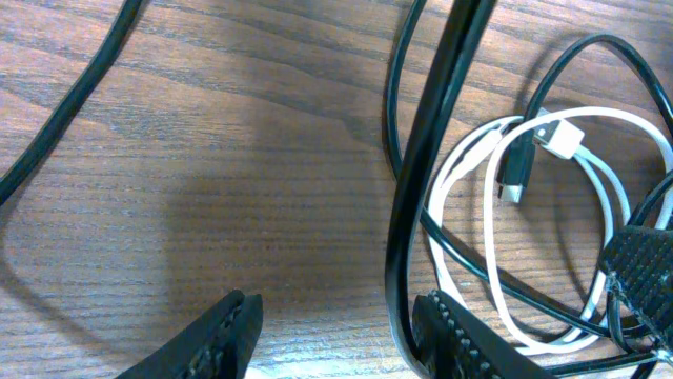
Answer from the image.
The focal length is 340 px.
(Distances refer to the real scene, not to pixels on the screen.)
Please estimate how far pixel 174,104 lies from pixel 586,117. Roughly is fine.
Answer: 183 millimetres
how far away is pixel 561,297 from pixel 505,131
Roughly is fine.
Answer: 78 millimetres
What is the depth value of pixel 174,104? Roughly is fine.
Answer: 117 millimetres
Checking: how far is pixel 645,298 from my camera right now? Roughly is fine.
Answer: 93 millimetres
